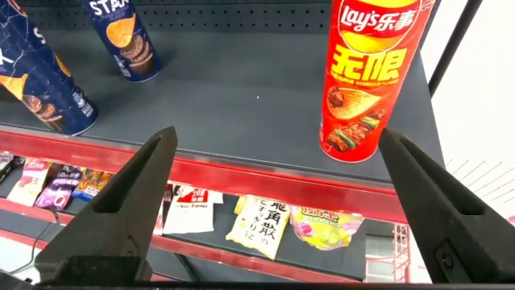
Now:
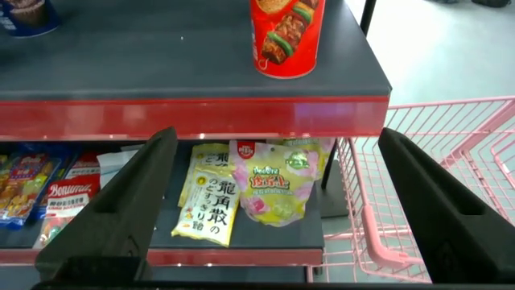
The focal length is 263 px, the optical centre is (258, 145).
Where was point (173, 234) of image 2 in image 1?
[227, 238]
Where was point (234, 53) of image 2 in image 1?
[302, 122]
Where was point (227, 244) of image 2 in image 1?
[273, 256]
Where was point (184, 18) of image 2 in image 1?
[261, 71]
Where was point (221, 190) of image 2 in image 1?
[274, 205]
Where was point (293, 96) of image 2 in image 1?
[350, 182]
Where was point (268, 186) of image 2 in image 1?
[318, 215]
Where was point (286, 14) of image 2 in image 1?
[353, 122]
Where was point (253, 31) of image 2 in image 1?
[322, 122]
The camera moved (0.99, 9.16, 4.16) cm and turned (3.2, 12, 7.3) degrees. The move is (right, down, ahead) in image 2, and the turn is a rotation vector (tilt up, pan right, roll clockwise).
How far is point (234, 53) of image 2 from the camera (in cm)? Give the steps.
Match in image 1: (302, 122)
Lens distortion: small
With the camera's turn undone = (302, 122) rotated by (-3.2, -12, -7.3) degrees = (244, 135)
Disparity in y = 135 - 53 = 82 px
Pixels from centre = 135 - 145 = -10 px
Depth = (focal length * move down - pixels from centre * move ahead) / disparity = (263 * 9.16 - (-10) * 4.16) / 82 = (2409.08 - (-41.6)) / 82 = 2450.68 / 82 = 29.9 cm
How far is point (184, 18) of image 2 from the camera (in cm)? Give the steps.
Match in image 1: (261, 71)
Lens distortion: small
With the camera's turn undone = (261, 71) rotated by (-3.2, -12, -7.3) degrees = (197, 89)
Disparity in y = 89 - 18 = 71 px
Pixels from centre = 89 - 145 = -56 px
Depth = (focal length * move down - pixels from centre * move ahead) / disparity = (263 * 9.16 - (-56) * 4.16) / 71 = (2409.08 - (-232.96)) / 71 = 2642.04 / 71 = 37.2 cm
